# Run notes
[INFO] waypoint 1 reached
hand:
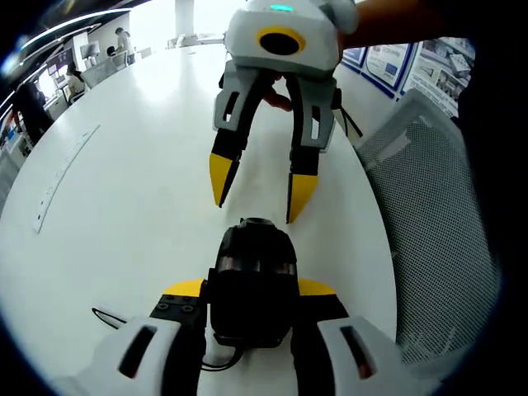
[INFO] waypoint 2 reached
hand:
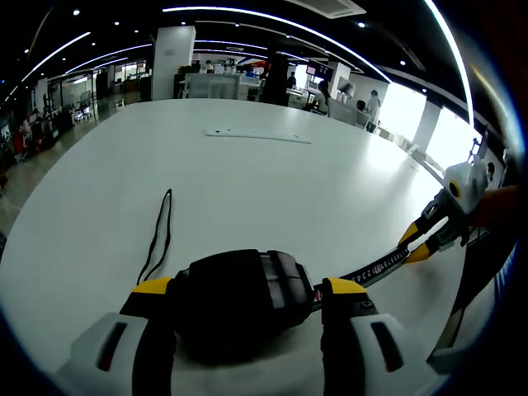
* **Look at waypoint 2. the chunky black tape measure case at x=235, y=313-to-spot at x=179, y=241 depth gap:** 10.8 centimeters
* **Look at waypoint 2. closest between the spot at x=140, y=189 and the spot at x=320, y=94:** the spot at x=140, y=189
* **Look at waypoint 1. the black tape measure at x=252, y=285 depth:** 7.4 centimeters
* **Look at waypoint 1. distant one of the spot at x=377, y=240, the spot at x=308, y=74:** the spot at x=377, y=240
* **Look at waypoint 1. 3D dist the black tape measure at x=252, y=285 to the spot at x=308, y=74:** 14.1 centimeters
